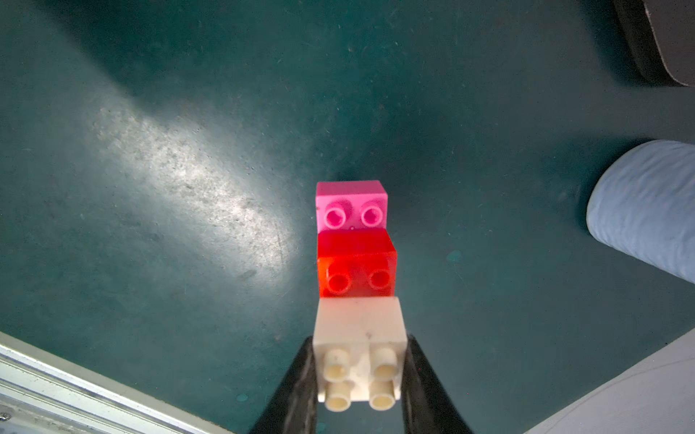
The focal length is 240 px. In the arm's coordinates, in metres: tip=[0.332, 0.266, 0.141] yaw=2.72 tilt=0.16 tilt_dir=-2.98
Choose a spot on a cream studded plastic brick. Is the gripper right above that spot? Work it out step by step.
Cream studded plastic brick: pixel (359, 331)
Spot straight below the gripper: (353, 351)
Offset right in the image ≈ 0.002 m
Offset up in the image ≈ 0.013 m
Image right, in the arm's axes = (cos(yaw), sin(yaw)) = (cos(2.72), sin(2.72)) = (-0.912, 0.409)
Image up, in the arm's axes = (-sin(yaw), cos(yaw)) = (-0.409, -0.912)
Move = offset right × image right + offset up × image up = 0.002 × (-0.912, 0.409) + 0.013 × (-0.409, -0.912) = (-0.007, -0.011) m
Goal = tip + move = (0.332, 0.266) + (-0.007, -0.011) = (0.325, 0.255) m
Length of the move = √((-0.007)² + (-0.011)²) = 0.013 m
Lined up (within 0.02 m)? 0.013 < 0.02, so yes
